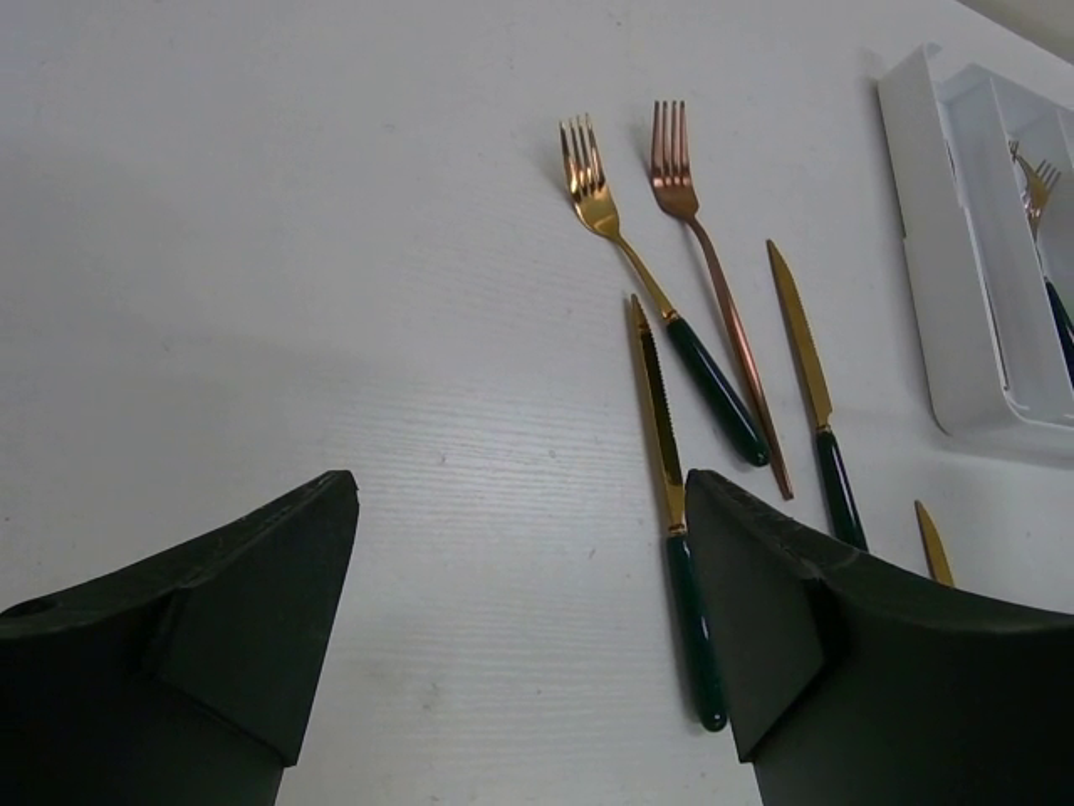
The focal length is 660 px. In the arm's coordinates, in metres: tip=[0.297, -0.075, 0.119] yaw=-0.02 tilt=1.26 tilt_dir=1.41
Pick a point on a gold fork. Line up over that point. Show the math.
Gold fork: pixel (583, 167)
Where the gripper would land: (407, 547)
Offset right in the image ~ 0.071 m
Offset up in the image ~ 0.188 m
Image right, in the arm's axes = (cos(yaw), sin(yaw)) = (cos(-0.02), sin(-0.02)) = (1.000, -0.020)
Image up, in the arm's axes = (-sin(yaw), cos(yaw)) = (0.020, 1.000)
Move = offset right * image right + offset up * image up = 0.071 * (1.000, -0.020) + 0.188 * (0.020, 1.000) = (0.075, 0.187) m
Target = tip + move = (0.297, -0.075) + (0.075, 0.187) = (0.372, 0.112) m
Distance to move = sqrt(0.075**2 + 0.187**2) = 0.201 m
Already lined up (within 0.02 m)? 0.201 >= 0.02, so no
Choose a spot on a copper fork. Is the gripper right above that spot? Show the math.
Copper fork: pixel (668, 167)
Where the gripper would land: (407, 547)
Offset right in the image ~ 0.124 m
Offset up in the image ~ 0.208 m
Image right, in the arm's axes = (cos(yaw), sin(yaw)) = (cos(-0.02), sin(-0.02)) = (1.000, -0.020)
Image up, in the arm's axes = (-sin(yaw), cos(yaw)) = (0.020, 1.000)
Move = offset right * image right + offset up * image up = 0.124 * (1.000, -0.020) + 0.208 * (0.020, 1.000) = (0.128, 0.206) m
Target = tip + move = (0.297, -0.075) + (0.128, 0.206) = (0.425, 0.131) m
Distance to move = sqrt(0.128**2 + 0.206**2) = 0.243 m
Lined up (within 0.02 m)? 0.243 >= 0.02, so no
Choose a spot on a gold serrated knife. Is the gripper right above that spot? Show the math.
Gold serrated knife: pixel (698, 654)
Where the gripper would land: (407, 547)
Offset right in the image ~ 0.126 m
Offset up in the image ~ -0.037 m
Image right, in the arm's axes = (cos(yaw), sin(yaw)) = (cos(-0.02), sin(-0.02)) = (1.000, -0.020)
Image up, in the arm's axes = (-sin(yaw), cos(yaw)) = (0.020, 1.000)
Move = offset right * image right + offset up * image up = 0.126 * (1.000, -0.020) + (-0.037) * (0.020, 1.000) = (0.125, -0.040) m
Target = tip + move = (0.297, -0.075) + (0.125, -0.040) = (0.422, -0.115) m
Distance to move = sqrt(0.125**2 + (-0.040)**2) = 0.131 m
Lined up (within 0.02 m)? 0.131 >= 0.02, so no
